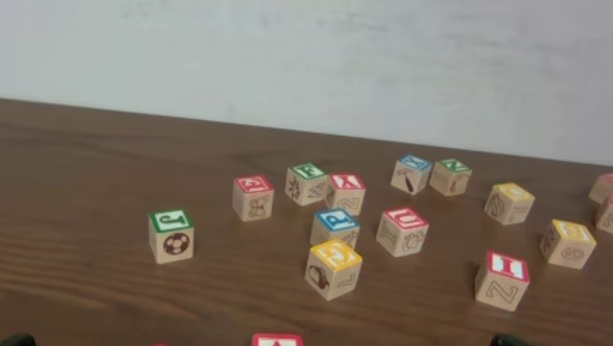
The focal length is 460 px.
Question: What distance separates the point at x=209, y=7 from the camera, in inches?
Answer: 21.9 in

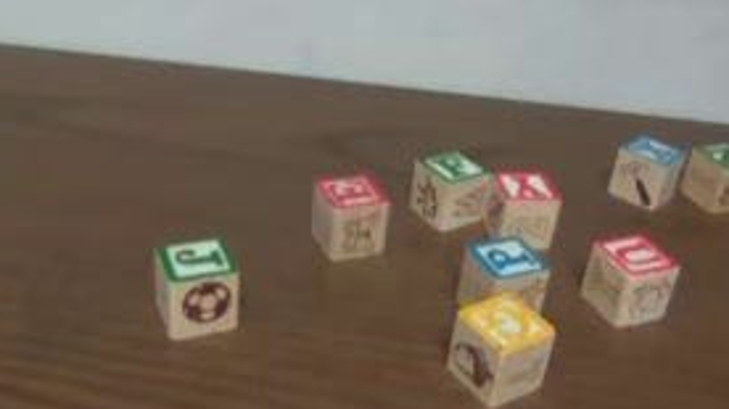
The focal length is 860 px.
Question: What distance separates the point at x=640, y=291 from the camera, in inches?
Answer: 15.5 in

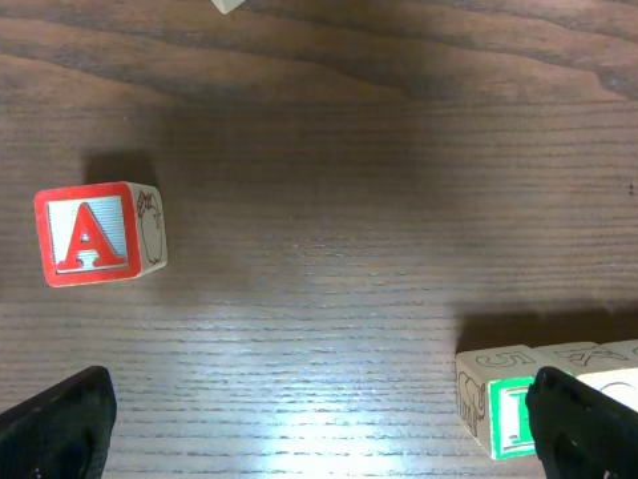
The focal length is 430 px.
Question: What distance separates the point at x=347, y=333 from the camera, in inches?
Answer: 6.7 in

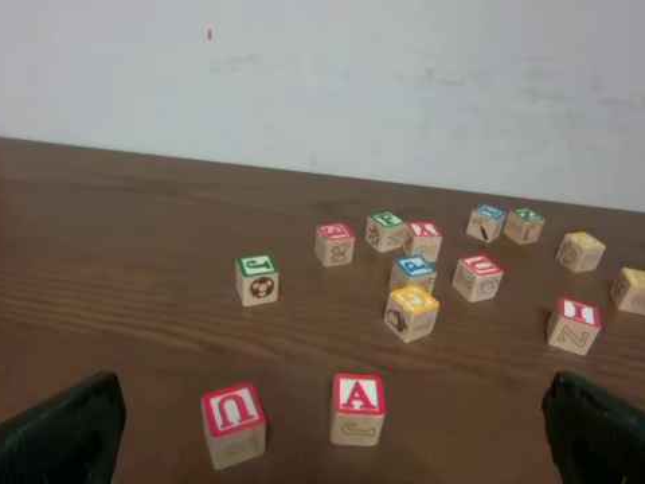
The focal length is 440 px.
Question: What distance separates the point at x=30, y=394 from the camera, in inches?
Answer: 11.1 in

